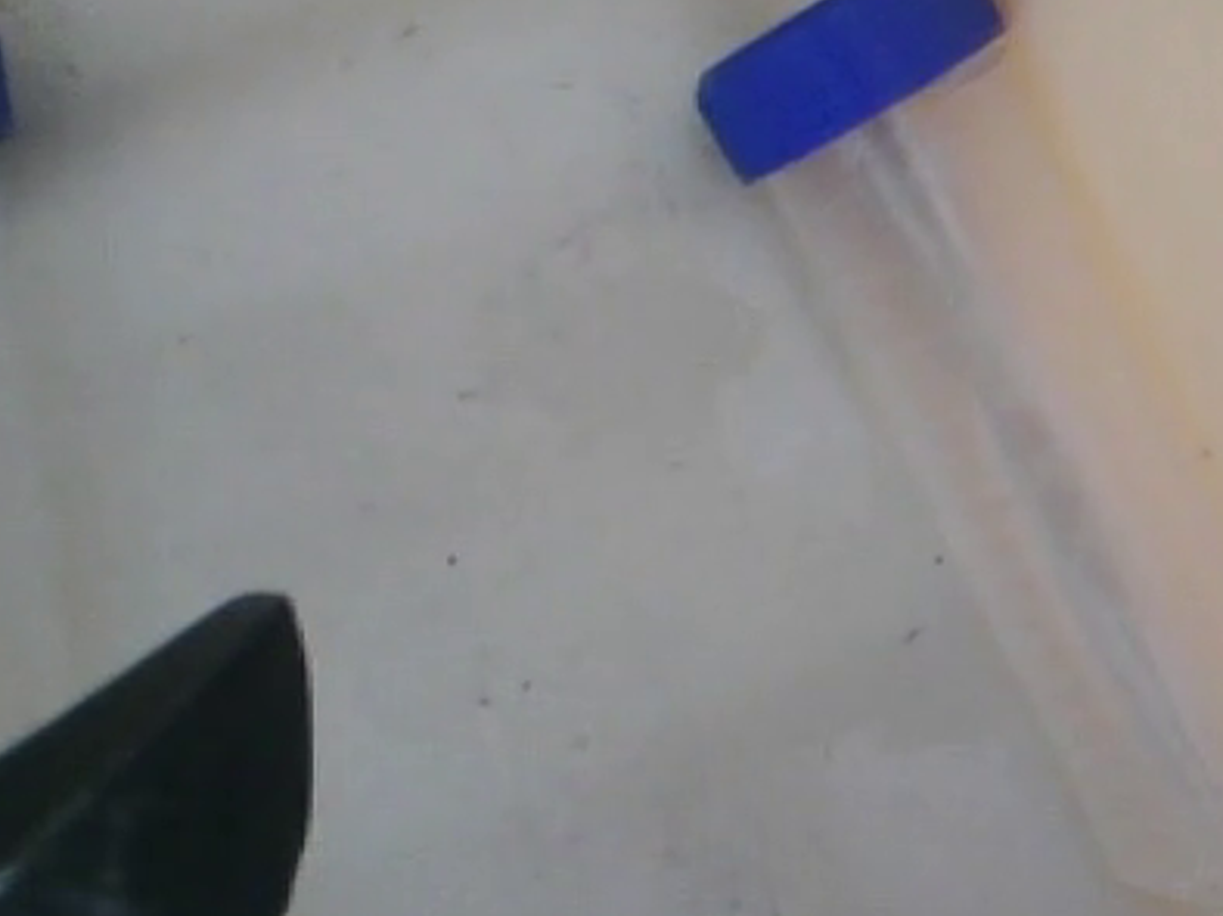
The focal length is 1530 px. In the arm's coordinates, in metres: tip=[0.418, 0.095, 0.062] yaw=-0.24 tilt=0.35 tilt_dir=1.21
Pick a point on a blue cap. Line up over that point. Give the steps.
Blue cap: at (876, 41)
Spot straight below the gripper: (801, 561)
Error right in the picture ≈ 0.005 m
Error up in the picture ≈ 0.058 m
Picture right, in the arm's axes = (cos(yaw), sin(yaw)) = (cos(-0.24), sin(-0.24)) = (0.971, -0.238)
Picture up, in the arm's axes = (-sin(yaw), cos(yaw)) = (0.238, 0.971)
Move = error right × picture right + error up × picture up = 0.005 × (0.971, -0.238) + 0.058 × (0.238, 0.971) = (0.019, 0.055) m
Goal = tip + move = (0.418, 0.095) + (0.019, 0.055) = (0.437, 0.150) m
Distance to move = √(0.019² + 0.055²) = 0.058 m
Lined up already (within 0.02 m)? 0.058 ≥ 0.02, so no
